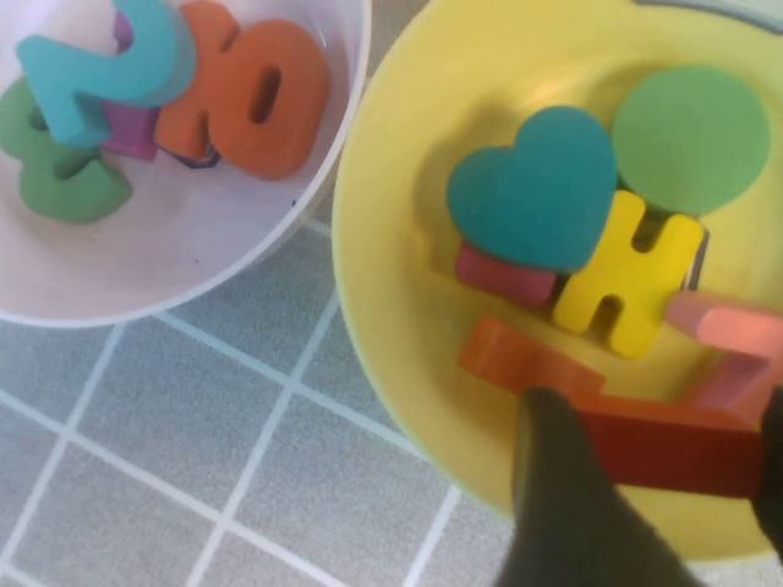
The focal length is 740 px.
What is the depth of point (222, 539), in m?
0.189
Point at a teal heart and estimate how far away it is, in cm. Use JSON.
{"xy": [529, 202], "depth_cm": 15.9}
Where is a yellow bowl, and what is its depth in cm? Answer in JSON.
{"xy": [474, 66], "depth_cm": 16.3}
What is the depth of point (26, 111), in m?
0.189
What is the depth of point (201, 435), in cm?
19.2
